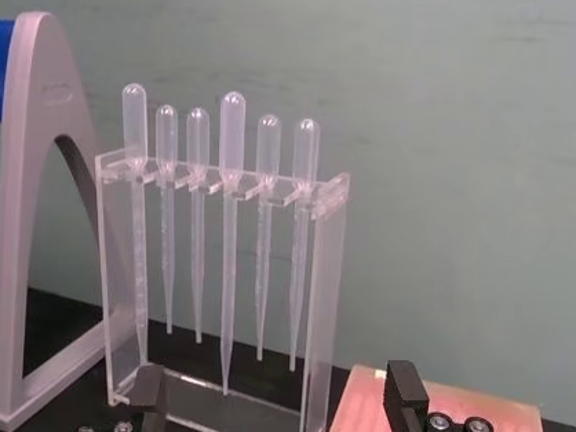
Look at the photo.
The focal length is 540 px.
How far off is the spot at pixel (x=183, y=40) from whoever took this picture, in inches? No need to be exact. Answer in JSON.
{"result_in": 29}

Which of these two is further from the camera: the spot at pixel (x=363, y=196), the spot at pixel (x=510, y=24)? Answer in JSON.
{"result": "spot at pixel (x=363, y=196)"}

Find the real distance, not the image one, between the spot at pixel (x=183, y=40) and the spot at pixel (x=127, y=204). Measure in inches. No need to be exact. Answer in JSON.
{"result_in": 18}

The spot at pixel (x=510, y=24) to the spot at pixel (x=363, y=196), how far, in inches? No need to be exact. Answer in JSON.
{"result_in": 10}

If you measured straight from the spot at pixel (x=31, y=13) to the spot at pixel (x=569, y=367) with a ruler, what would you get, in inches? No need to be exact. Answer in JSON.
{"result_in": 28}

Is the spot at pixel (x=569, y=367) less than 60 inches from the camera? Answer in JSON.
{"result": true}

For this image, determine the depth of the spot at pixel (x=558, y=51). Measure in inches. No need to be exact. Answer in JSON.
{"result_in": 23}

